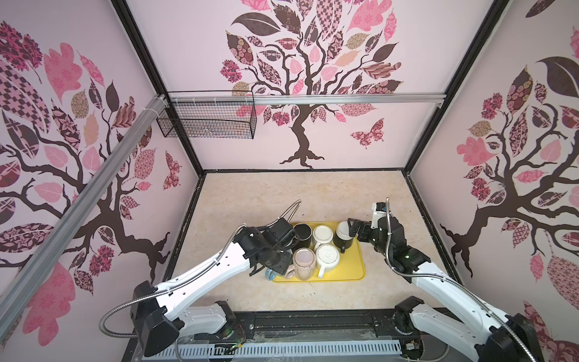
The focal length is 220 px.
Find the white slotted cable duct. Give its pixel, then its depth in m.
(274, 349), 0.716 m
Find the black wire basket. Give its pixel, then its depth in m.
(185, 113), 0.966 m
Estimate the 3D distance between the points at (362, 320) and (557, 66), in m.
0.92
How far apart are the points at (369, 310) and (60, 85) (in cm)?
111.2
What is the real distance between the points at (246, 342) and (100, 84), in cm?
90.5
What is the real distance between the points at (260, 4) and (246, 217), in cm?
81.9
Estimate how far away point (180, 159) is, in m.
1.09
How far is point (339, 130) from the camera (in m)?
1.11
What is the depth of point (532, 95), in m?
0.62
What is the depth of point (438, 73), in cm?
90.2
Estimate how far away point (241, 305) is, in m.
0.80
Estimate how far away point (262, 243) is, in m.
0.52
